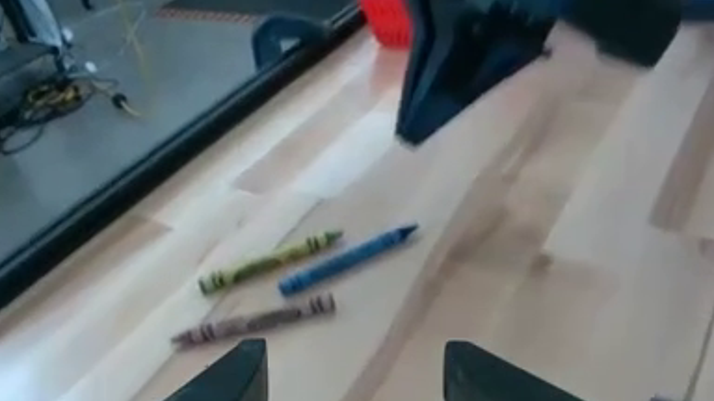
Query: how far the blue crayon at pixel (385,240) from gripper fingers
Answer in cm. Number only.
Result: 25.3
Query: How far left or right of the fingertips is the brown crayon at pixel (257,322) (cm)? Number only. Count right as positive.
Result: -3.5
Query: What's the along-axis gap between the gripper tips and the yellow-green crayon at pixel (225,277) (cm)? Number only.
Result: 23.9
